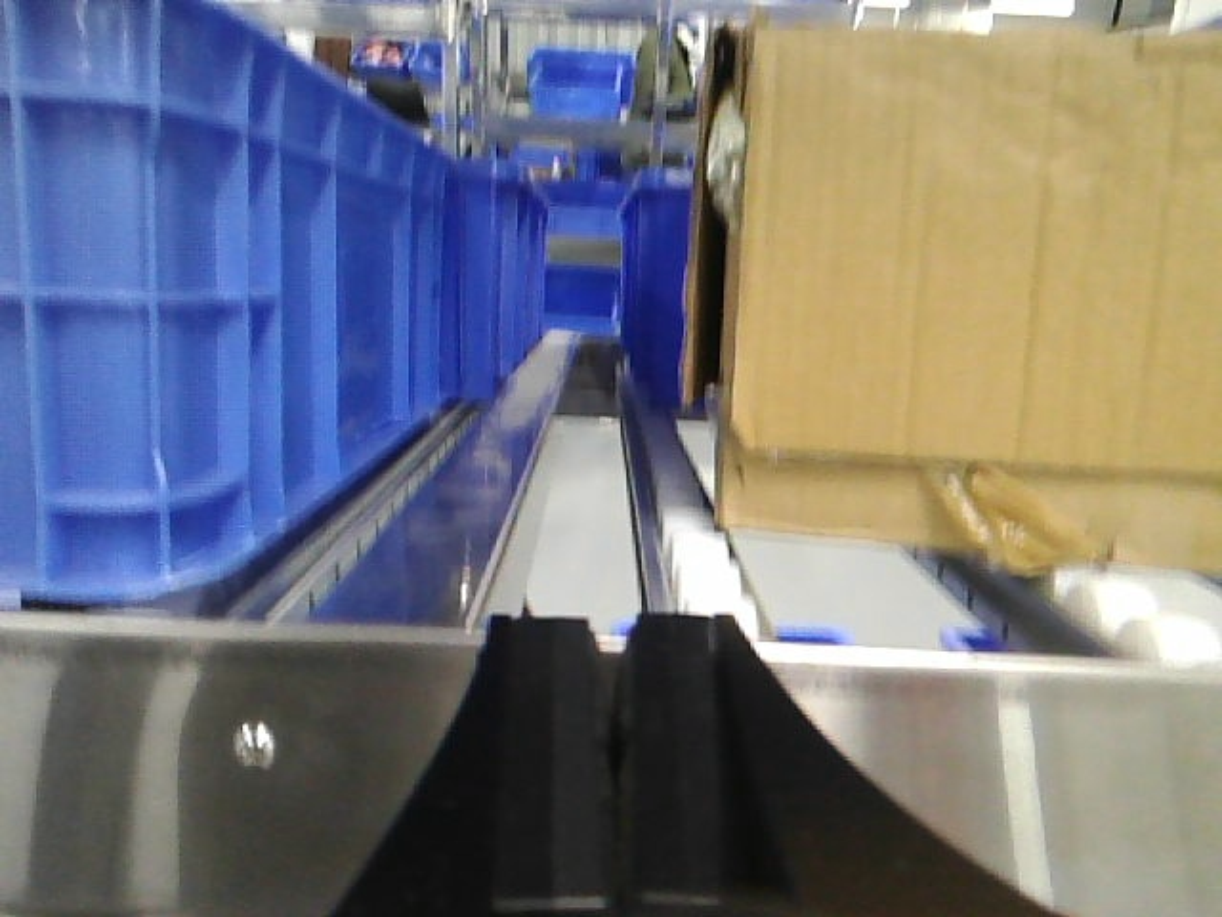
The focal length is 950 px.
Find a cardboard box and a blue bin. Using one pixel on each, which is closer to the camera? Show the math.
Cardboard box: pixel (955, 268), depth ≈ 36.0 cm
Blue bin: pixel (174, 306), depth ≈ 27.2 cm
Compare the depths: 27.2 < 36.0
Closer to the camera: blue bin
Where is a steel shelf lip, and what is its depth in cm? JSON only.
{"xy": [228, 746], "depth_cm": 19.1}
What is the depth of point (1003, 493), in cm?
37.2
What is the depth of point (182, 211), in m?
0.268
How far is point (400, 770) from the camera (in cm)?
19.6
